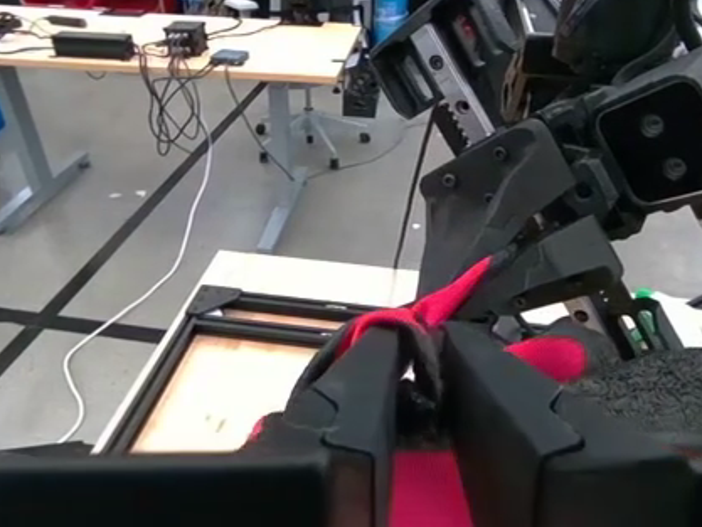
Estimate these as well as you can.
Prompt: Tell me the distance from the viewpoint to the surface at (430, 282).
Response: The depth is 182 mm.

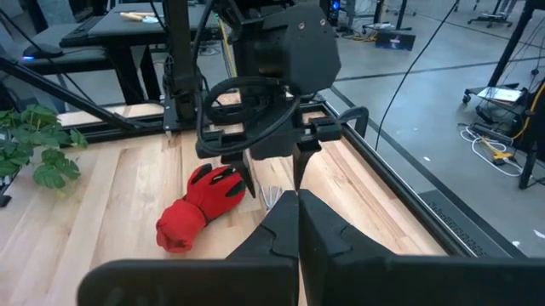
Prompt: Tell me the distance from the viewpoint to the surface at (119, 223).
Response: The depth is 464 mm.

